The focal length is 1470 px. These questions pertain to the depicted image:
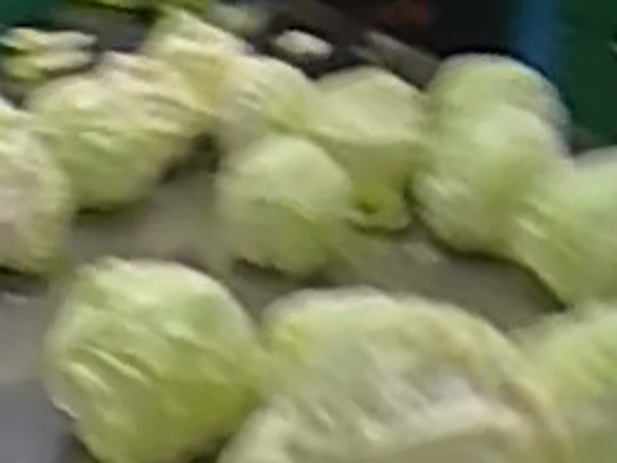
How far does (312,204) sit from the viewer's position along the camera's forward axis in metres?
1.166

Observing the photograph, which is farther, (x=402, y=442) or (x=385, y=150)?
(x=385, y=150)

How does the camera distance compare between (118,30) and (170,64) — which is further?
(118,30)

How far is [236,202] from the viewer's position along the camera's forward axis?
118.6 centimetres

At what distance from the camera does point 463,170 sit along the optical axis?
4.295 feet

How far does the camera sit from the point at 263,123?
1.318 metres

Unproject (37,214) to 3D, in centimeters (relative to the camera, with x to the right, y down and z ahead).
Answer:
(-21.4, -1.4, 115.1)

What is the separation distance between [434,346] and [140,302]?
272 millimetres

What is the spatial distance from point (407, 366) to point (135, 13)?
55.53 inches

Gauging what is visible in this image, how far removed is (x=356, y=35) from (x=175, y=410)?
109.0cm

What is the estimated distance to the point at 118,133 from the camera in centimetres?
126.1

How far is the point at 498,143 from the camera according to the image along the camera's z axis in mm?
1295

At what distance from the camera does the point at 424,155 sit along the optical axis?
1.341 meters

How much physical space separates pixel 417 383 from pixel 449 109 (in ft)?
2.404

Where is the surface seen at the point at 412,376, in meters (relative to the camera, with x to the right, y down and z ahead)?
(0.047, 0.065, 0.665)

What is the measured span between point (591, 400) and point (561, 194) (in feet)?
1.720

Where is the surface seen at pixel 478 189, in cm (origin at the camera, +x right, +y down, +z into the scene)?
(14.8, -3.6, 129.8)

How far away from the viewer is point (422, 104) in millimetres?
1360

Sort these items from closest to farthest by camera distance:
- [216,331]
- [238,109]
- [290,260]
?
[216,331] < [290,260] < [238,109]

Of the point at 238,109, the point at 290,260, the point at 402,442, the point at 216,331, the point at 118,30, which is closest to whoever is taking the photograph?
the point at 402,442

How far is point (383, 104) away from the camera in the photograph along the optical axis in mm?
1364

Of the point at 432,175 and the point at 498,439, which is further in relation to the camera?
the point at 432,175

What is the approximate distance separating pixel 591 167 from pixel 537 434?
57.5 cm
